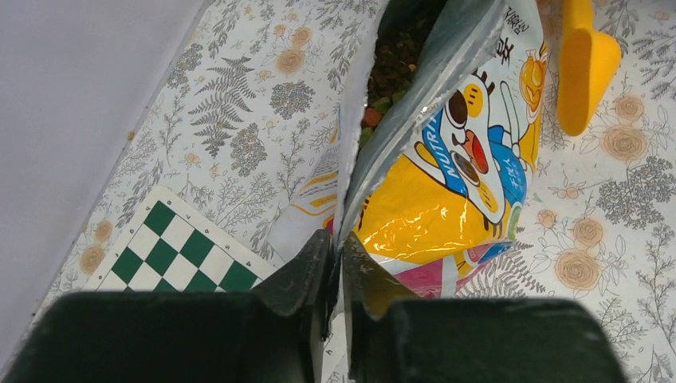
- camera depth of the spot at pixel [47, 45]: 390 millimeters
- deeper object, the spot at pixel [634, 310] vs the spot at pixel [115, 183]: the spot at pixel [115, 183]
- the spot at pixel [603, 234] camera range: 344 millimeters
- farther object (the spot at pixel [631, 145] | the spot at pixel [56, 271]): the spot at pixel [56, 271]
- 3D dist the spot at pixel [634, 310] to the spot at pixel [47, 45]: 681 millimeters
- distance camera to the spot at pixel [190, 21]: 540 millimeters
